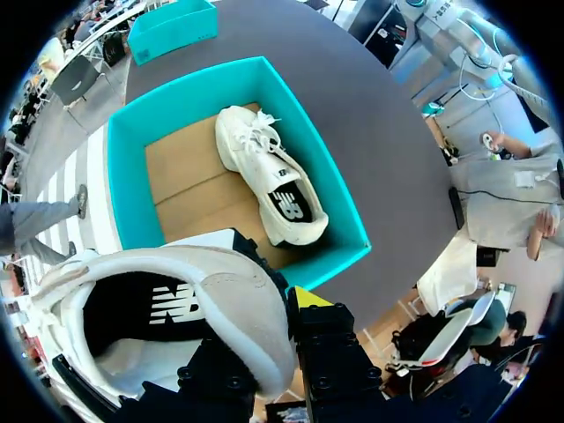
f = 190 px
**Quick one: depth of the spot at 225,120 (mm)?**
289

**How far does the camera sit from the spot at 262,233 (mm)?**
338

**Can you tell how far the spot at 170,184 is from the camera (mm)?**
317

